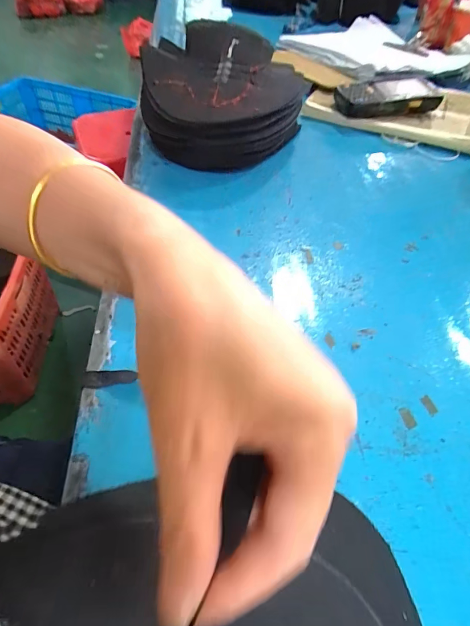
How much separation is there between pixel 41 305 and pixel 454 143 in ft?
3.52

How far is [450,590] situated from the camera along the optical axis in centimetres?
19.3

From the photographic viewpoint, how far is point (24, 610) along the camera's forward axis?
17.7cm

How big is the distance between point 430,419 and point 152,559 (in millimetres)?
200

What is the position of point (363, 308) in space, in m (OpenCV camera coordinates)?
(0.114, -0.004, 0.318)

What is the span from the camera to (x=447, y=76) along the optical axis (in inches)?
26.91

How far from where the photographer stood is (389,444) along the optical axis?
0.791ft

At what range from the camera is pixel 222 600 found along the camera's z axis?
0.365 ft

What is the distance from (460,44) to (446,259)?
0.68 meters

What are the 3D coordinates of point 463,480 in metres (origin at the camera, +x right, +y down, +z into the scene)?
(0.145, 0.107, 0.229)

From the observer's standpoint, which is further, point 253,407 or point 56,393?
point 56,393

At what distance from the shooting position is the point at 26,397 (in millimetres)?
1030

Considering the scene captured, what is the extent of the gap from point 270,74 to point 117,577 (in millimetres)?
504

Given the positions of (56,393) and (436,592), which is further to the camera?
(56,393)

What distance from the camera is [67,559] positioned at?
0.614 ft

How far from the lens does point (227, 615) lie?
0.11 m

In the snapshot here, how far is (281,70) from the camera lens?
0.47 metres

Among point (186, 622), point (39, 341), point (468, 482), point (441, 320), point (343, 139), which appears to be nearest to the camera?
point (186, 622)

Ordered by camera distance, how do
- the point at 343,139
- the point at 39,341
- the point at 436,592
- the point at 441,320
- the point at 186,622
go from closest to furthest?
the point at 186,622 < the point at 436,592 < the point at 441,320 < the point at 343,139 < the point at 39,341

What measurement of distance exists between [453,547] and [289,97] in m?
0.44

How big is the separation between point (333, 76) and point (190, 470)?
0.78 meters

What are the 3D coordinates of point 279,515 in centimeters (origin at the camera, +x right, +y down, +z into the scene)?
(1.4, 6.3, 11.2)

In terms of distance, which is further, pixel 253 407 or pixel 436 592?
pixel 436 592
